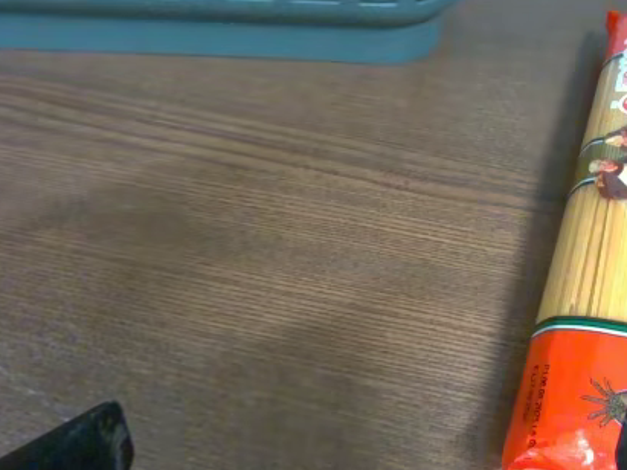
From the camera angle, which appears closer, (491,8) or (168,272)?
(168,272)

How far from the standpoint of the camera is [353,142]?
278 mm

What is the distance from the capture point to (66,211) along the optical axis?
0.262 meters

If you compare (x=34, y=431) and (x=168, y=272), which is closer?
(x=34, y=431)

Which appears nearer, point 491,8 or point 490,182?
point 490,182

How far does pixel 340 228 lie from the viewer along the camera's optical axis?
0.802ft

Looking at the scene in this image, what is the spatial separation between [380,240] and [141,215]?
0.119 metres

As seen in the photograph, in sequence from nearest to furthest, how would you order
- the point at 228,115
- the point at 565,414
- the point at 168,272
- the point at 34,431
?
the point at 565,414 < the point at 34,431 < the point at 168,272 < the point at 228,115

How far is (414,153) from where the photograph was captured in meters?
0.270

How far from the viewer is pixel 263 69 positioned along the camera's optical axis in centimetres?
31.9

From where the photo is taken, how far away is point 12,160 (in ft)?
0.934

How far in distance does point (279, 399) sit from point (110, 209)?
13.2 cm

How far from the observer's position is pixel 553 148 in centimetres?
26.6

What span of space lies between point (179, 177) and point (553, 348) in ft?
0.653

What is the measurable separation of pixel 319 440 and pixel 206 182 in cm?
14.4

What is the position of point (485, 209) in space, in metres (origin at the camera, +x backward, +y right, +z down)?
(-0.245, 0.088, -0.013)

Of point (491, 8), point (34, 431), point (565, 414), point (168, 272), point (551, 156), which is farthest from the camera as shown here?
point (491, 8)

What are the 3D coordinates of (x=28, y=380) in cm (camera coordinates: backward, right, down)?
(-21.1, -11.3, 5.8)

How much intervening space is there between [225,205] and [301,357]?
0.301ft

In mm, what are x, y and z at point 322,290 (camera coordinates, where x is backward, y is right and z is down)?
(-225, 5, 25)

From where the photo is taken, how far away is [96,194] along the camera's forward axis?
0.267m

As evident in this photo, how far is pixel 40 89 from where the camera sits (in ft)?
1.046

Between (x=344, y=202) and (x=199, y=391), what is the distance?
0.112 m
